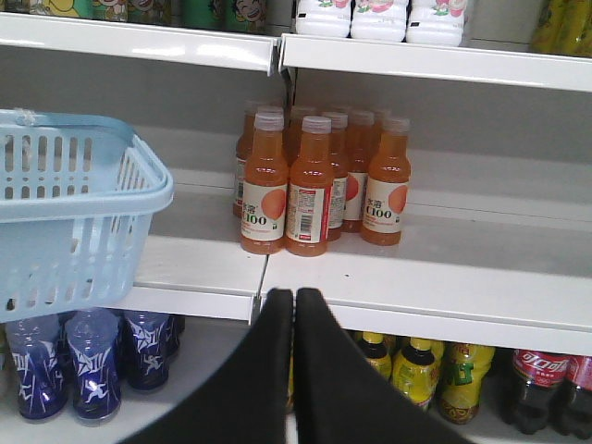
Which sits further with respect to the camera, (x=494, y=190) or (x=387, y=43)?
(x=494, y=190)

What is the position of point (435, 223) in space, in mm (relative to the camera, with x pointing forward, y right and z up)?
(835, 258, -28)

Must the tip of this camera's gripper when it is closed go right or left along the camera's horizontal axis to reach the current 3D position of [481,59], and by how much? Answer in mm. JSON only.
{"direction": "right", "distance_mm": 180}

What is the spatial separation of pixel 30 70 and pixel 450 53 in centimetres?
73.7

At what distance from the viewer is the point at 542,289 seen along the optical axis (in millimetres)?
633

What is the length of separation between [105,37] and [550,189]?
0.776m

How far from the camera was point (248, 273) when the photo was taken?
611mm

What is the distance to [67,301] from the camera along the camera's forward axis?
0.492 m

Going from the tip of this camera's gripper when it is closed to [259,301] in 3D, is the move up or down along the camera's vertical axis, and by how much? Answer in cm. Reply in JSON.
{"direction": "down", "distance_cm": 8.5}

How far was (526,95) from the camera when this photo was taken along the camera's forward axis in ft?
2.593

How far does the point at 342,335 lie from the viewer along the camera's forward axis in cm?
9.2

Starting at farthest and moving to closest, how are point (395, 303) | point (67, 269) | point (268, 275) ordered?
point (268, 275) > point (395, 303) > point (67, 269)

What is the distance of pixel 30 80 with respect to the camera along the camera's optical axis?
0.832m

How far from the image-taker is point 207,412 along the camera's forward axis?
65mm

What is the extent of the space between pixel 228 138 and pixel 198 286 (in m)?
0.362

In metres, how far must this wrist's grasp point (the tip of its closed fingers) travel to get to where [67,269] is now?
0.388

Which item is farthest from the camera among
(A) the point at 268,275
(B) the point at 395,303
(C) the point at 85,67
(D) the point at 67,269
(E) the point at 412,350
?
(C) the point at 85,67

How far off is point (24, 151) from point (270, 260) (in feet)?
1.096

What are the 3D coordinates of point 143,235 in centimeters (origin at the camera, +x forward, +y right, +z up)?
(46.6, -15.2, -2.8)

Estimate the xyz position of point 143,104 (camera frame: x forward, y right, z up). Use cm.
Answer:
(83.8, -27.2, 18.9)

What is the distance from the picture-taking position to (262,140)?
0.619 m

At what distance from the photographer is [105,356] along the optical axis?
0.697 m

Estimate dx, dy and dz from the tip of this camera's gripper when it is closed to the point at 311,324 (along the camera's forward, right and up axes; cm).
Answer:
(-2.5, 0.4, 0.6)

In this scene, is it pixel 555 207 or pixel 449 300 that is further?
pixel 555 207

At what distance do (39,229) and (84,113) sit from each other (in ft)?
1.691

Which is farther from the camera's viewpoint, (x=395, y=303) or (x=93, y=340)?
(x=93, y=340)

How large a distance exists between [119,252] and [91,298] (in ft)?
0.208
